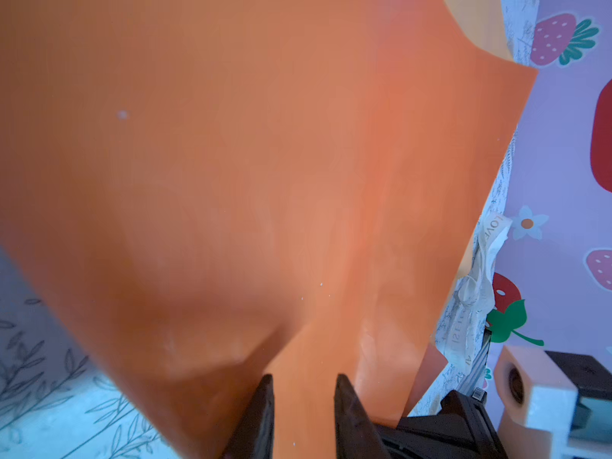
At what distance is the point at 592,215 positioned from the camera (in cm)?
42.4

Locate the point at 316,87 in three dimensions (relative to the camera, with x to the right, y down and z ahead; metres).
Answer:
(0.004, -0.045, 0.090)

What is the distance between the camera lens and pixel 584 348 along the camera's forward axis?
45.5cm

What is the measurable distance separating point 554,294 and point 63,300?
26.71 inches

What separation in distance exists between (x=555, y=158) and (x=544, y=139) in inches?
1.43

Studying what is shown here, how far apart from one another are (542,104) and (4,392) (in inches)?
26.05

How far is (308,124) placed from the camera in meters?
0.091

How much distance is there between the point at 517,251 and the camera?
50.6 centimetres

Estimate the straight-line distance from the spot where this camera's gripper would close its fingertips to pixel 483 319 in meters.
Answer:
0.550

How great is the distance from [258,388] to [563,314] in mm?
636

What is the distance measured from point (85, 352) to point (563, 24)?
0.670 m

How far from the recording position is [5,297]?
0.070 m

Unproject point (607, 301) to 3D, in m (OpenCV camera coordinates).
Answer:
(0.506, 0.112, 0.425)

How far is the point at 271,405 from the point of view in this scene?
8.0 centimetres

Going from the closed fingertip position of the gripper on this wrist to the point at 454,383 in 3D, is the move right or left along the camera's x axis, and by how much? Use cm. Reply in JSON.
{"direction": "right", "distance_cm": 25.5}

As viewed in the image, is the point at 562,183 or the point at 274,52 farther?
the point at 562,183

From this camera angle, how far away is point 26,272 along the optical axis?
73mm

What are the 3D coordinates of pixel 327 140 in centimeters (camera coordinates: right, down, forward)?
(0.8, -3.1, 9.8)

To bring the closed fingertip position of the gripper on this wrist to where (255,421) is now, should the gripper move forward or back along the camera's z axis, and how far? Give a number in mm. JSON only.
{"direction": "back", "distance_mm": 23}

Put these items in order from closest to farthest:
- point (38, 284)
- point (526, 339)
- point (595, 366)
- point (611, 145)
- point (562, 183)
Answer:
point (38, 284) → point (595, 366) → point (611, 145) → point (562, 183) → point (526, 339)

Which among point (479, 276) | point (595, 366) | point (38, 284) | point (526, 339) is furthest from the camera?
point (526, 339)

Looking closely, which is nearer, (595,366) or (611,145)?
(595,366)

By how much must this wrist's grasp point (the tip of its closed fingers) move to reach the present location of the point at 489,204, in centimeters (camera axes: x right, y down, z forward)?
(27.4, -8.8, 29.1)

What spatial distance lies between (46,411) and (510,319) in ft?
2.299

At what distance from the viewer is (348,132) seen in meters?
0.104

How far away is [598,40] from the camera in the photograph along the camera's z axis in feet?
1.286

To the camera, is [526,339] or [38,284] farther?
[526,339]
